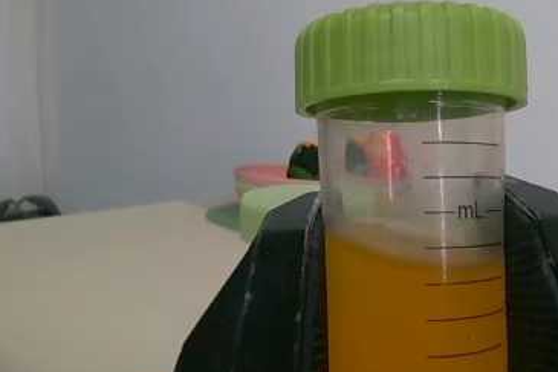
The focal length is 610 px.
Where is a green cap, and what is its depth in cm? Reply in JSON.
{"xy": [390, 46], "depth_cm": 7.6}
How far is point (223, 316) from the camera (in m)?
0.066
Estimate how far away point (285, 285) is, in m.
0.067
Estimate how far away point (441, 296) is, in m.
0.080
